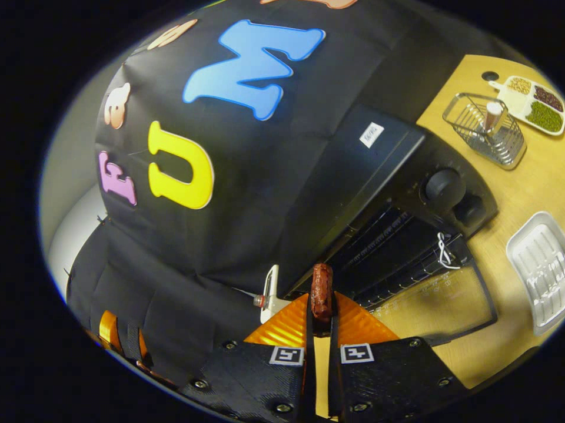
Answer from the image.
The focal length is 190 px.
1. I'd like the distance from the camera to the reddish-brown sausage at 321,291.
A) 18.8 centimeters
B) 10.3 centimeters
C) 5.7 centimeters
B
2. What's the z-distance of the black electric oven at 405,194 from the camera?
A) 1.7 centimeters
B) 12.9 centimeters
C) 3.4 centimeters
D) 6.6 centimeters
B
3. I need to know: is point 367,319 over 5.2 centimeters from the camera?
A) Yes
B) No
A
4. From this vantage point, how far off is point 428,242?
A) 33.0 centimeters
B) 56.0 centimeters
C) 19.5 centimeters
C
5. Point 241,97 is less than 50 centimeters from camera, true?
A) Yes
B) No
A
